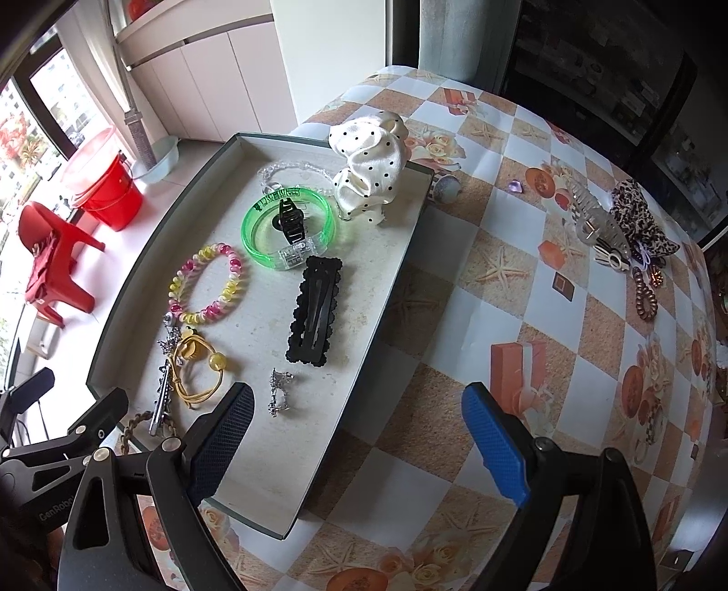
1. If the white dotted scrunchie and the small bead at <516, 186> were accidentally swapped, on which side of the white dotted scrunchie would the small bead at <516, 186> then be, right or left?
left
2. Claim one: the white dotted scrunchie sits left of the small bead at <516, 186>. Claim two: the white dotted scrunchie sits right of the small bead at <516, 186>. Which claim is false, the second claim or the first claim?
the second claim
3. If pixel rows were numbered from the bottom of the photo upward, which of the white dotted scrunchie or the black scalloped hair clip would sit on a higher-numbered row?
the white dotted scrunchie
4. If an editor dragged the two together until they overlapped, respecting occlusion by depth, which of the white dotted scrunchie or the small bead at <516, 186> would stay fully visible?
the white dotted scrunchie
